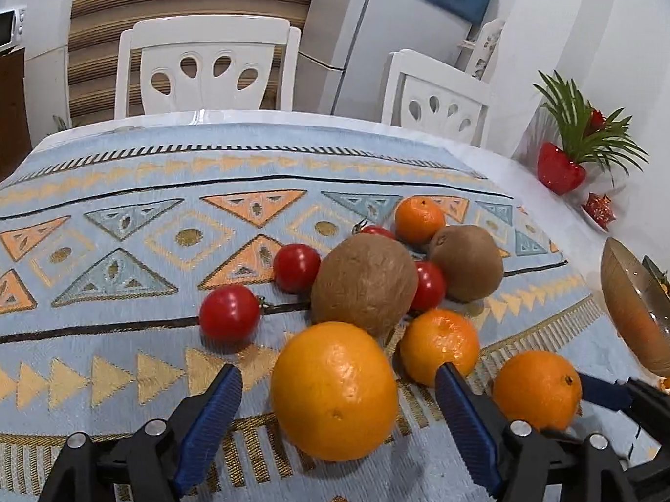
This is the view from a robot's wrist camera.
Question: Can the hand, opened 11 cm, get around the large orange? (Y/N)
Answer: Y

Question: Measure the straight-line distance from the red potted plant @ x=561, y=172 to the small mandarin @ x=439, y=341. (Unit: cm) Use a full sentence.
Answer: As the crow flies, the red potted plant to the small mandarin is 77.2 cm.

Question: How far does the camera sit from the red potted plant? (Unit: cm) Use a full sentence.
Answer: In camera coordinates, the red potted plant has a depth of 58.4 cm.

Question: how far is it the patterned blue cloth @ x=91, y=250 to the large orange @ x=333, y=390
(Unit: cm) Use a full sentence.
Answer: The large orange lies at a distance from the patterned blue cloth of about 18.2 cm.

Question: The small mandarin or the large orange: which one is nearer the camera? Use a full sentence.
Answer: In the depth comparison of the small mandarin and the large orange, the closer one is the large orange.

